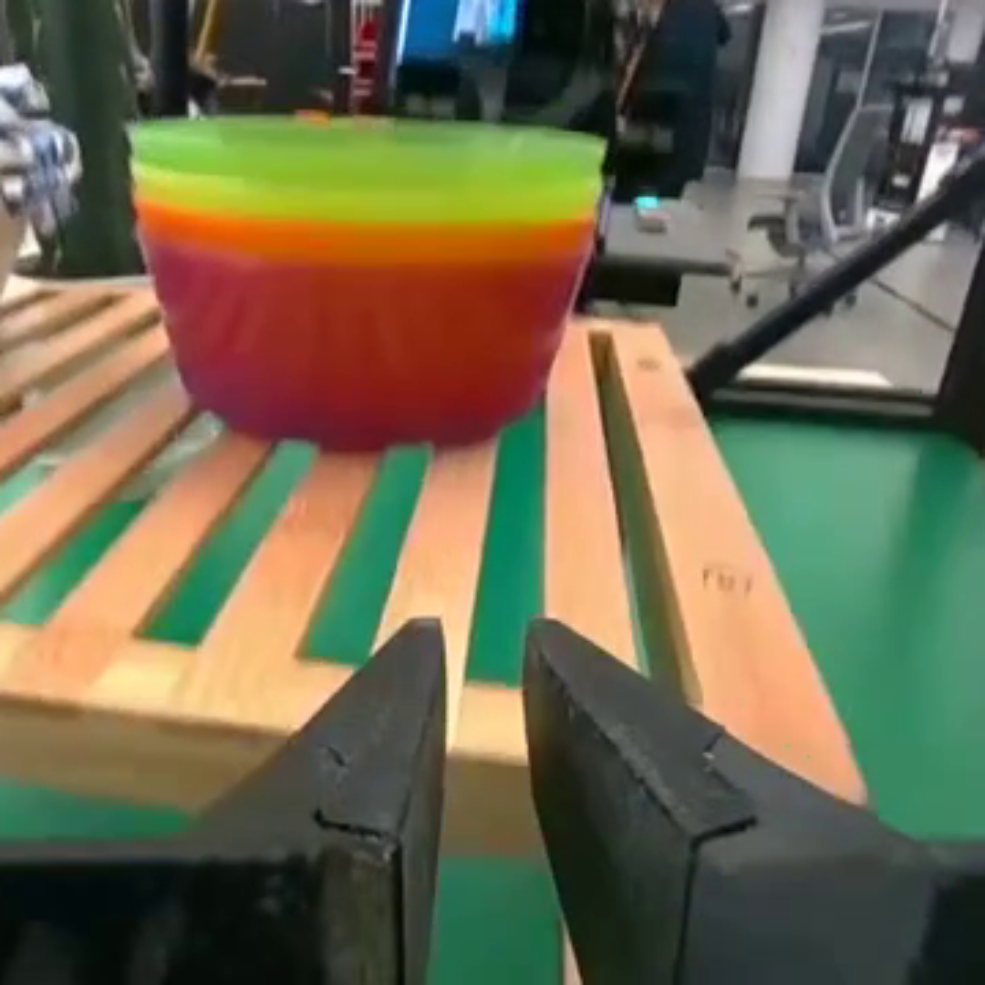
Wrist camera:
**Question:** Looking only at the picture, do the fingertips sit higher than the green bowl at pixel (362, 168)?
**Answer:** No.

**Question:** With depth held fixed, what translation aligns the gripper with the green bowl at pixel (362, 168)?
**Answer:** You point straight at the green bowl after moving 1.9cm left and 5.8cm up.

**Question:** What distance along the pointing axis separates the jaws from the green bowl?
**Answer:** Along the gripper's pointing direction, the green bowl lies ahead of the fingertips by 9.9cm.

